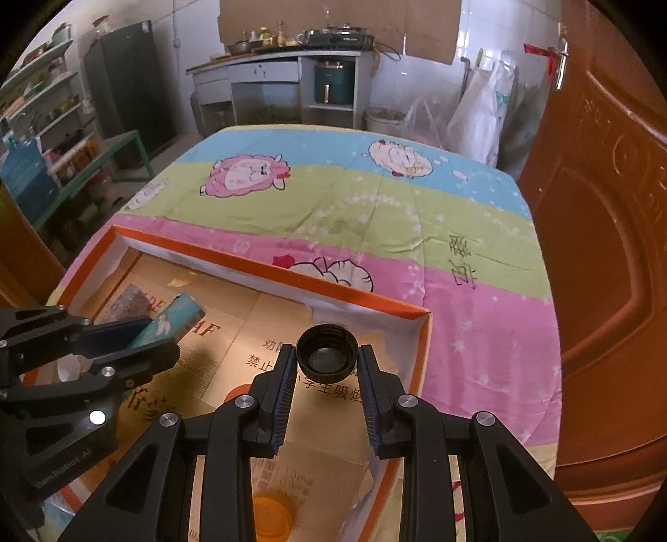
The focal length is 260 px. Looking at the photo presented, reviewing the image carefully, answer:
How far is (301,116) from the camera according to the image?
1.308 m

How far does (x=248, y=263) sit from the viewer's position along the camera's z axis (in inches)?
6.19

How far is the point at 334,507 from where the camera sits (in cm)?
9.6

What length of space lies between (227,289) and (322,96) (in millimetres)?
1537

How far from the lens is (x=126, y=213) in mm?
253

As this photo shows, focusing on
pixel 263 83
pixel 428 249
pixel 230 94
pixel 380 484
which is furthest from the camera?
pixel 263 83

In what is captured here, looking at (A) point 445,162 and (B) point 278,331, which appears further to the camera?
(A) point 445,162

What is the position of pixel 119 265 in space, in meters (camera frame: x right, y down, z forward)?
(-0.216, -0.020, 0.199)

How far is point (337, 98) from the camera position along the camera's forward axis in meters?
1.212

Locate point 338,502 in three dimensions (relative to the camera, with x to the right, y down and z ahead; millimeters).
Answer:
(5, 112, 98)

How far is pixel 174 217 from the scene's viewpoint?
0.787 ft

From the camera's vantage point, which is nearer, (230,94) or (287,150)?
(287,150)

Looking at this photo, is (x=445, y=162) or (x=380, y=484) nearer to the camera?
(x=380, y=484)

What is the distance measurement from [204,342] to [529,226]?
35.4 cm

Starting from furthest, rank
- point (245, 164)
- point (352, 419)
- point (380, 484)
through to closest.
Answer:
point (245, 164), point (352, 419), point (380, 484)

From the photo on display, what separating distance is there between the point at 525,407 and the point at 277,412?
0.553 feet

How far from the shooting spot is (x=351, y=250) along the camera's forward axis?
20.3cm

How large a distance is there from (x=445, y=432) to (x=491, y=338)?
4.87 inches

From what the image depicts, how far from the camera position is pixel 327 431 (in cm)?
12.2

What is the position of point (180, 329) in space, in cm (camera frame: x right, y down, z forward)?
(-8.6, 2.5, 13.0)

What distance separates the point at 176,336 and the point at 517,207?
38.1 centimetres

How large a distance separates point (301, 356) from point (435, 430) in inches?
2.85

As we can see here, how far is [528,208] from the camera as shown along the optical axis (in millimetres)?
261
